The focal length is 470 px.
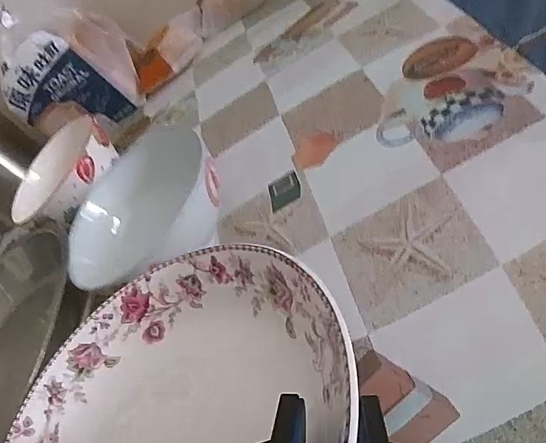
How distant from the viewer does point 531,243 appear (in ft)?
0.594

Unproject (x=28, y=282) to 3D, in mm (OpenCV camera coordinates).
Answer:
(-205, 44, 348)

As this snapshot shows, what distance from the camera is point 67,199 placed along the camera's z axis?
1.135 ft

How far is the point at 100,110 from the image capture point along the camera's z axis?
49.0 cm

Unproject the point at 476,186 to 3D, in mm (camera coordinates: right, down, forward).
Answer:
(99, -19, 212)

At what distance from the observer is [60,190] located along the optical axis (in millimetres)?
338

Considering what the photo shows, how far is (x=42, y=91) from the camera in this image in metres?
0.454

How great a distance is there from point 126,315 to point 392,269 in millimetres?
127

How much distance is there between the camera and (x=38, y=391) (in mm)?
197

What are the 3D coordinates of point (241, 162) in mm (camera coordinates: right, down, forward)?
(-23, -42, 327)

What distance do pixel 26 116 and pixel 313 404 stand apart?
488 millimetres

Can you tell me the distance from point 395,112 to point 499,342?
15.9 cm

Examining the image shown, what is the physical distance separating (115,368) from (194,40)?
0.367m

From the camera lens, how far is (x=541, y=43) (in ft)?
0.797

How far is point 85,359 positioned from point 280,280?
0.115 meters

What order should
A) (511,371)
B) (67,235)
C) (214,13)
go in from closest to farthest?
(511,371)
(67,235)
(214,13)

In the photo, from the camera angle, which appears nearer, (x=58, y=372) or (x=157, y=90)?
(x=58, y=372)

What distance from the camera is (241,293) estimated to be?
17.7 cm

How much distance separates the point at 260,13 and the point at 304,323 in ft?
1.372

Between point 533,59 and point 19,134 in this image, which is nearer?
point 533,59

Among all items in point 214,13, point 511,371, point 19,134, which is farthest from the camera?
point 19,134

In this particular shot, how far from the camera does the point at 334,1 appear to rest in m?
0.405

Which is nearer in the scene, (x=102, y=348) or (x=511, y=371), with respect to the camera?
(x=511, y=371)
